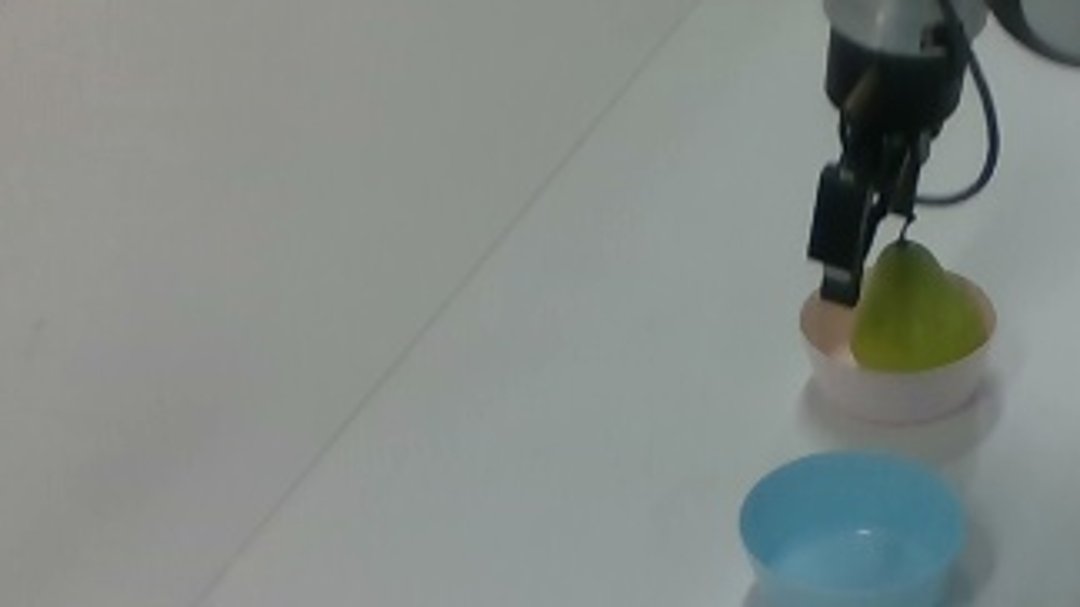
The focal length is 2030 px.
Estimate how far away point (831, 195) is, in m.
1.065
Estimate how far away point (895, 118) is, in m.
1.058
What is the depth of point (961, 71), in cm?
106.1
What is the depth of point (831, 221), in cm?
107.3
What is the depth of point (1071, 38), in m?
0.896
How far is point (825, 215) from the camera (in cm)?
107.2
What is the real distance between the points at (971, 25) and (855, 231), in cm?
12.4
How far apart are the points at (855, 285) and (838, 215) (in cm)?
6.2
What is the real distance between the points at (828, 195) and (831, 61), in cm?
7.0
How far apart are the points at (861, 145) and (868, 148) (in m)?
0.004
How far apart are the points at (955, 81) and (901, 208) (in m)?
0.150
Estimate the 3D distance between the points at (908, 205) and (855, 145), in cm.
12.5
